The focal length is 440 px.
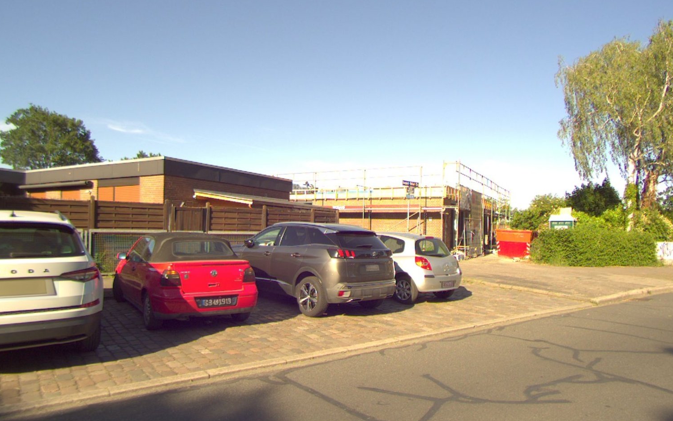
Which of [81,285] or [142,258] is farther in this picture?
[142,258]

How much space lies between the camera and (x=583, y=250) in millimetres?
20036

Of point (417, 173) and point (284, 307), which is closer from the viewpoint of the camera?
point (284, 307)

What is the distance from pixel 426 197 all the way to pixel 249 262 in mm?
17441

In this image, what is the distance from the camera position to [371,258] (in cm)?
800

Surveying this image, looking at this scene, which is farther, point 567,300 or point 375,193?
point 375,193

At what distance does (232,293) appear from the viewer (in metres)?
6.47

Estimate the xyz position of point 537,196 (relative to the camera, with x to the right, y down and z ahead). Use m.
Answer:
(19.19, -1.28, 43.77)

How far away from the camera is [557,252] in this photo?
2008cm

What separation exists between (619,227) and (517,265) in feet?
26.3

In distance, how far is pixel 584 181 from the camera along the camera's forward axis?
34969 mm

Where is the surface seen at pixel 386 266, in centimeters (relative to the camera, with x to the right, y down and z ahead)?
(92, 100, 825)

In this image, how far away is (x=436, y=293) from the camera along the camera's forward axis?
34.3 ft

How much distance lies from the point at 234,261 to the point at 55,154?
66.4m

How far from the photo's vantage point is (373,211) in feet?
80.0

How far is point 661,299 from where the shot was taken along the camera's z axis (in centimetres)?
1102

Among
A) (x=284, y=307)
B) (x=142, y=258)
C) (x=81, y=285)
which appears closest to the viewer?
(x=81, y=285)

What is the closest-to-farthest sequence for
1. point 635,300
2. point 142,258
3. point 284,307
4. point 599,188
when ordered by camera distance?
point 142,258, point 284,307, point 635,300, point 599,188

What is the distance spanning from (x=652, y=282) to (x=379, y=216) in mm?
12641

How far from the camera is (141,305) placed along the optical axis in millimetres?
6402

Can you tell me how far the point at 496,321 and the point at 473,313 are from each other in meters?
0.67

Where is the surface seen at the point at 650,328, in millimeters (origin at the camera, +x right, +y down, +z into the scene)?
(5079, 1847, 7417)

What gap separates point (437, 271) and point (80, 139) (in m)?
70.2
